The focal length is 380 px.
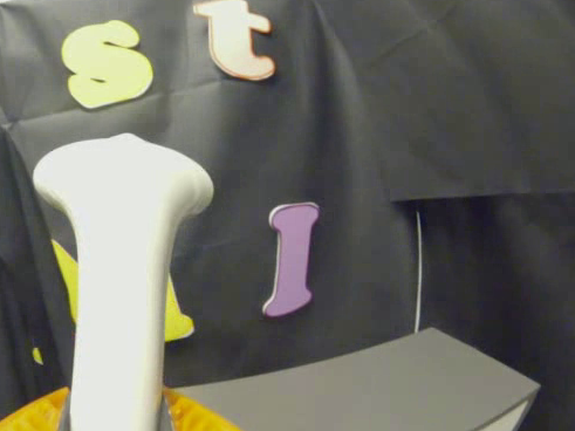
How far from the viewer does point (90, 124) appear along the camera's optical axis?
2.291 ft

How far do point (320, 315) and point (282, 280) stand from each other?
0.150 m

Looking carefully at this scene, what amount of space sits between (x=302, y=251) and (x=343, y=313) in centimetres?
21.7

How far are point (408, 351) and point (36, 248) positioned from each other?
1.891ft

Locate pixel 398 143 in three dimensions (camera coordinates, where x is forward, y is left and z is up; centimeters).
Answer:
(85.9, -28.1, 18.9)

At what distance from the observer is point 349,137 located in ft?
2.979

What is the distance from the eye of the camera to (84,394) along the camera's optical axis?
0.098 meters

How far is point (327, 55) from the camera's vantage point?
0.910 meters

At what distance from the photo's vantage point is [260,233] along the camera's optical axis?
2.733ft

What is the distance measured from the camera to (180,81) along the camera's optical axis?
0.780 metres

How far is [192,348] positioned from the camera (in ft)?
2.532

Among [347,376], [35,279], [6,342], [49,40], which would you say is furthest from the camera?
[49,40]

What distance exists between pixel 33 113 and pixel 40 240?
0.515 meters

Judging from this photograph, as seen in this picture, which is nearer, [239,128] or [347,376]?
[347,376]

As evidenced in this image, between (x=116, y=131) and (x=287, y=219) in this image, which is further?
(x=287, y=219)

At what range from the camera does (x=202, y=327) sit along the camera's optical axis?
78.0 centimetres

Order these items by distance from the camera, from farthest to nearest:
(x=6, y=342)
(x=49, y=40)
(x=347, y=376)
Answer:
1. (x=49, y=40)
2. (x=347, y=376)
3. (x=6, y=342)

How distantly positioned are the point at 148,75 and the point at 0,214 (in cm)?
58.6

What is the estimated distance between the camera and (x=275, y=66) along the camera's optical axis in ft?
2.824

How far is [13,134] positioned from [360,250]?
2.808 ft

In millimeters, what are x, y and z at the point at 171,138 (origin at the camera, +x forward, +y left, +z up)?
(766, 238, 190)

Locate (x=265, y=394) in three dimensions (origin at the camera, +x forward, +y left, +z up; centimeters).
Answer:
(48.8, 0.9, -28.6)

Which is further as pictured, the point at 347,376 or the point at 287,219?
the point at 287,219
